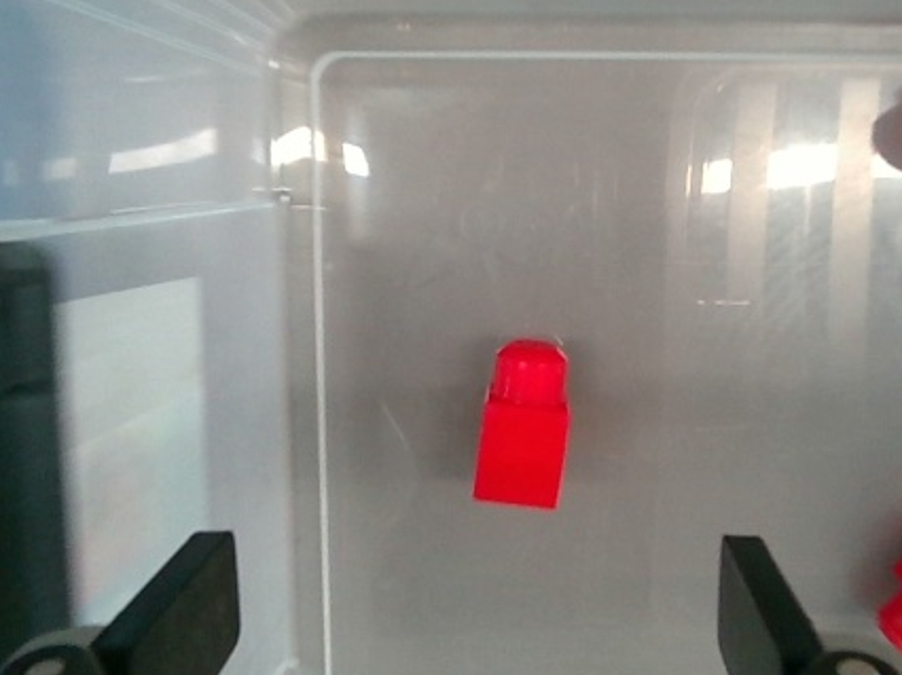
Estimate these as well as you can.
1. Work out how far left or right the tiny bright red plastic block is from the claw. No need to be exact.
8 mm right.
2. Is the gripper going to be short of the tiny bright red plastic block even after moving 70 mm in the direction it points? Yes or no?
Yes.
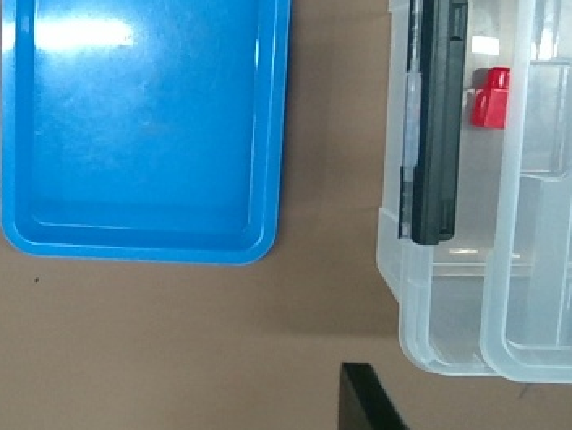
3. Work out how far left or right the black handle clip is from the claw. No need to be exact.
180 mm right.
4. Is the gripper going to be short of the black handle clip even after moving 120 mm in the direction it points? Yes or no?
Yes.
